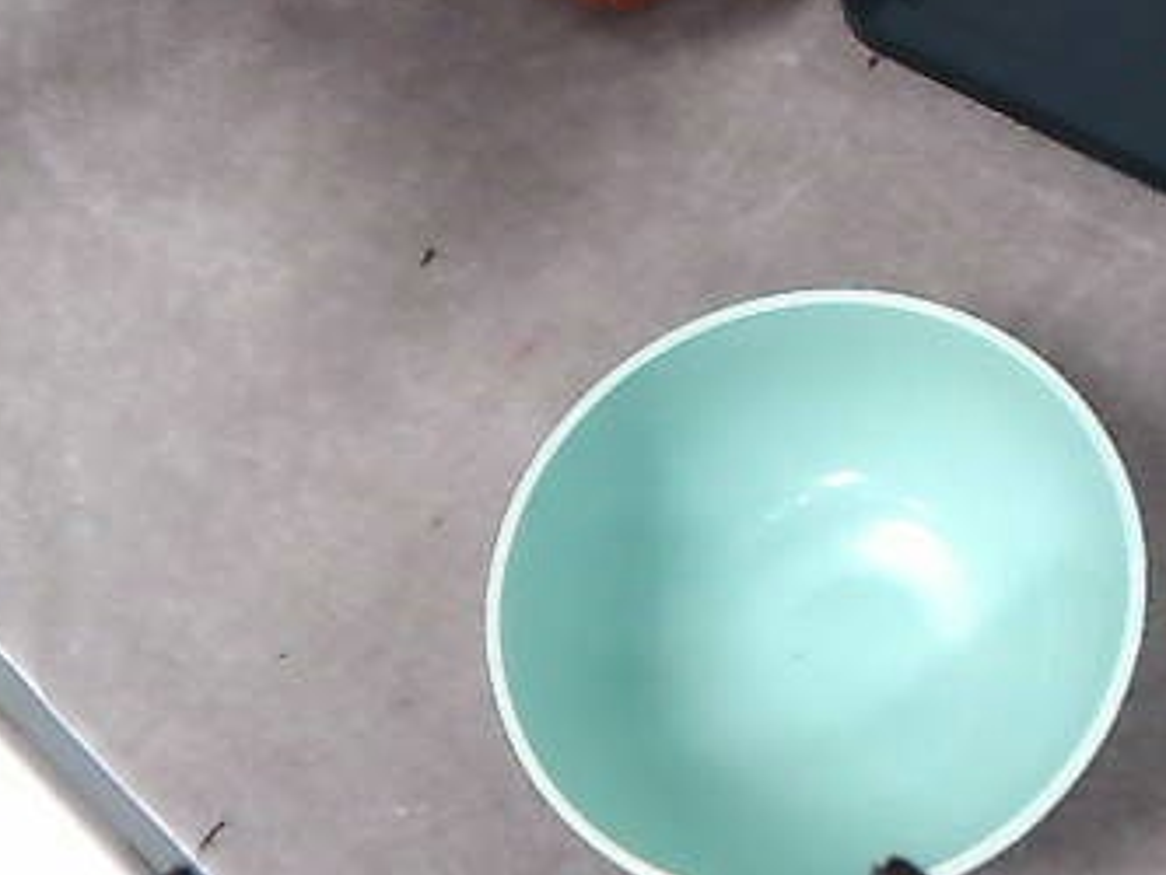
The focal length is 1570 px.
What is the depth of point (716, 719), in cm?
33.5
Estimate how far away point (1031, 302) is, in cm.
35.2
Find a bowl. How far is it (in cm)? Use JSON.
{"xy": [821, 561], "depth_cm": 34.5}
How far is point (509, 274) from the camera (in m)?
0.41
